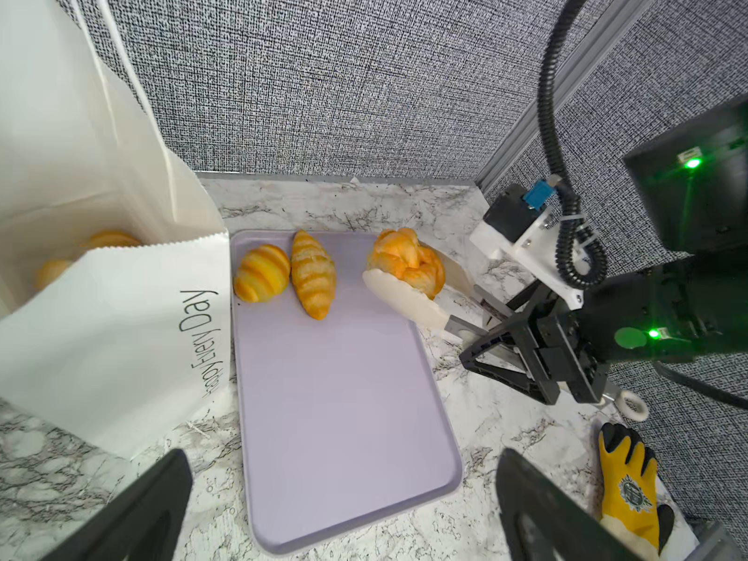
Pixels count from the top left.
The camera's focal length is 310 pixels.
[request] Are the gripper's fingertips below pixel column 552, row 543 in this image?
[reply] No.
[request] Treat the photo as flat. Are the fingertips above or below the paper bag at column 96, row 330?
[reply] Below.
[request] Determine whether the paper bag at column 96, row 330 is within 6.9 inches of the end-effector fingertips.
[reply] Yes.
